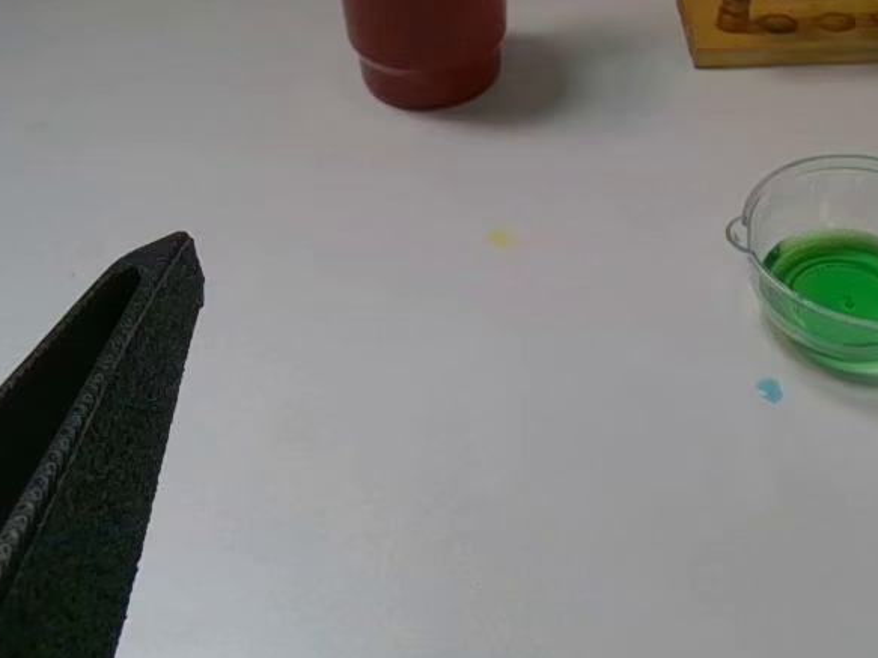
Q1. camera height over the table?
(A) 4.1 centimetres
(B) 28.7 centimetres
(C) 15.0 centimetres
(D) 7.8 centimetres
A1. B

